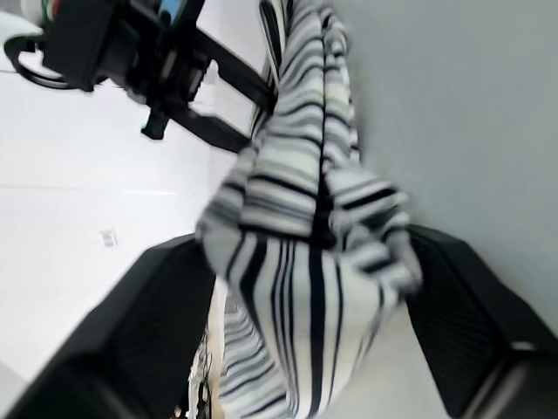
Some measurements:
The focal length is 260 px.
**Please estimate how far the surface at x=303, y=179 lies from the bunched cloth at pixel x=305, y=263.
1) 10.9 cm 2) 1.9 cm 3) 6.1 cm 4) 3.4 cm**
4) 3.4 cm

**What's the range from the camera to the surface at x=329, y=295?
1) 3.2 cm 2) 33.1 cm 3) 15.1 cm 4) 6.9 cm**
4) 6.9 cm

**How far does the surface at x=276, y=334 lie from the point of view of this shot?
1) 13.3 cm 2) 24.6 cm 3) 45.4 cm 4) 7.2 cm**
4) 7.2 cm

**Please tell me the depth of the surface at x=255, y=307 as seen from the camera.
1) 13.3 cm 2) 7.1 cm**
2) 7.1 cm

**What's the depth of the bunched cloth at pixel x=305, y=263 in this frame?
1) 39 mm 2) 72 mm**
2) 72 mm

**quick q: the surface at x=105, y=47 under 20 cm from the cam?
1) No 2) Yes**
2) Yes

